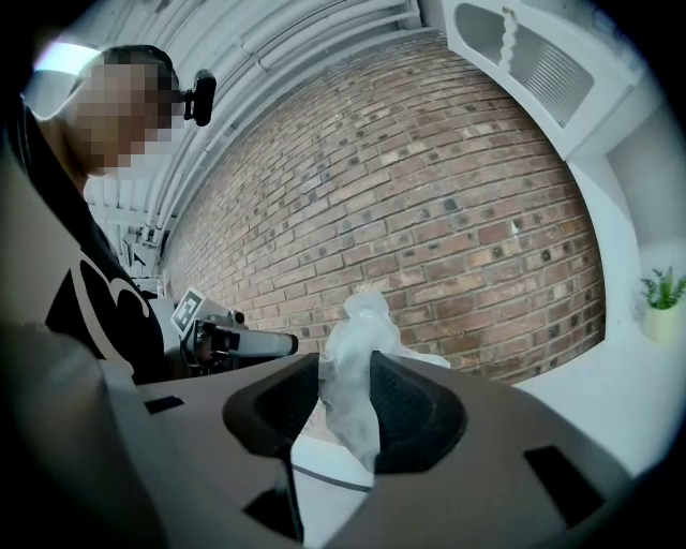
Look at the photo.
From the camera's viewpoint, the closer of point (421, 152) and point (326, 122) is point (421, 152).
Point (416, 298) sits 46.7 centimetres from the camera.
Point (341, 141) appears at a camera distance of 57.5 centimetres.
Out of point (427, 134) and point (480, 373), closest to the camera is point (480, 373).
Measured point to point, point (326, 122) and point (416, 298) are 86.6 centimetres apart.
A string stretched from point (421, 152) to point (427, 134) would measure 8.8 centimetres.
